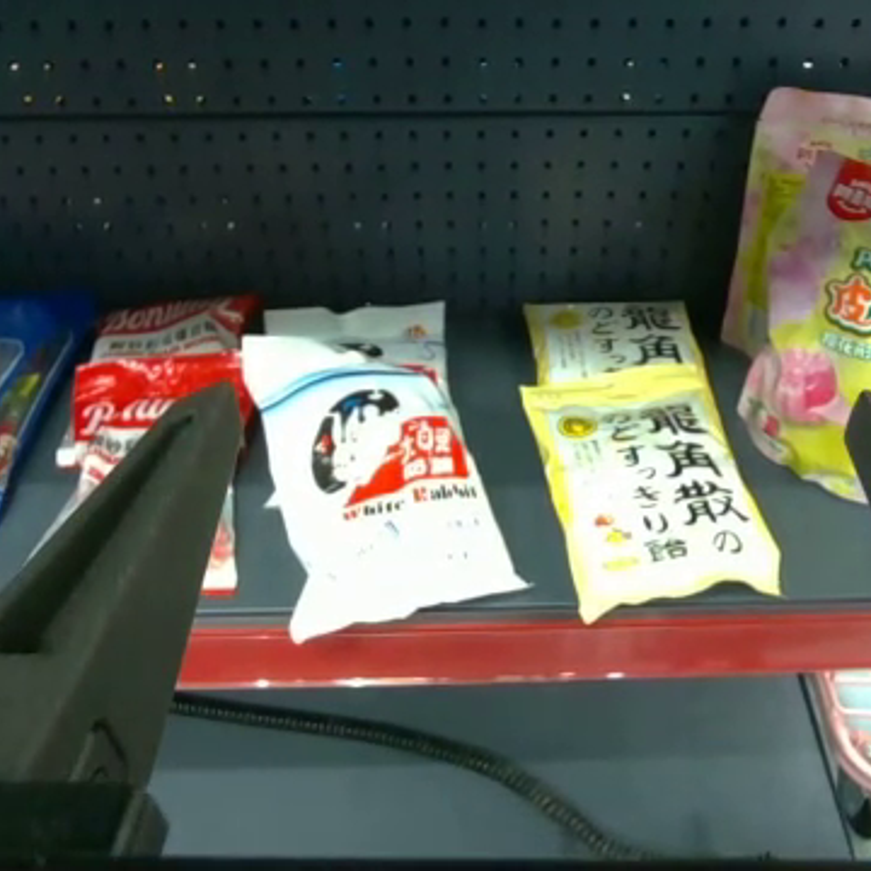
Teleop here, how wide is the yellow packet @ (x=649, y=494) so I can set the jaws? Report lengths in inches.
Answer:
4.6 inches
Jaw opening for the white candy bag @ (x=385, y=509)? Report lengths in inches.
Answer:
4.4 inches
